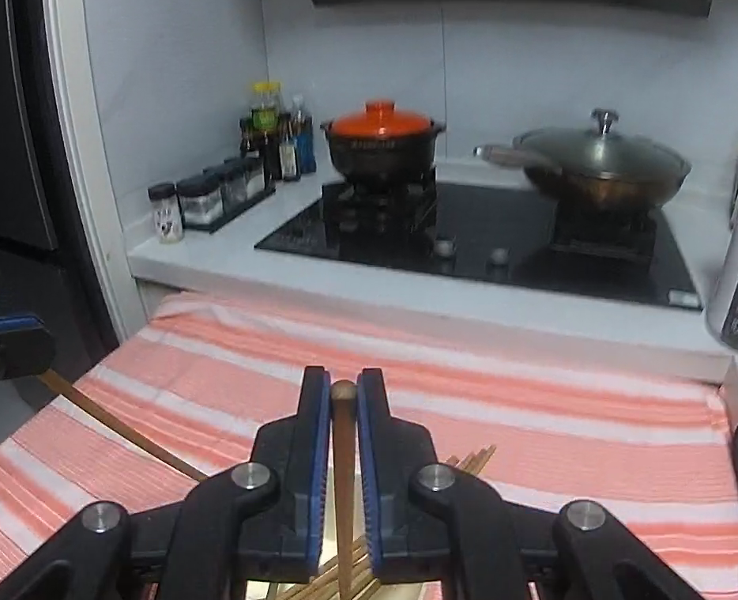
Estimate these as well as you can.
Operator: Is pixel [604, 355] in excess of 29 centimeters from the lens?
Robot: Yep
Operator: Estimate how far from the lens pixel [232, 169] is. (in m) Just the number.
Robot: 0.994
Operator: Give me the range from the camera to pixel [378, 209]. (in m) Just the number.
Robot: 0.904
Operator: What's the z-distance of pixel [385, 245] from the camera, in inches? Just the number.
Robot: 32.3
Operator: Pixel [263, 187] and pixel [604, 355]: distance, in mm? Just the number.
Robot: 823
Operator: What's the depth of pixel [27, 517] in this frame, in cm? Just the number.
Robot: 39.9
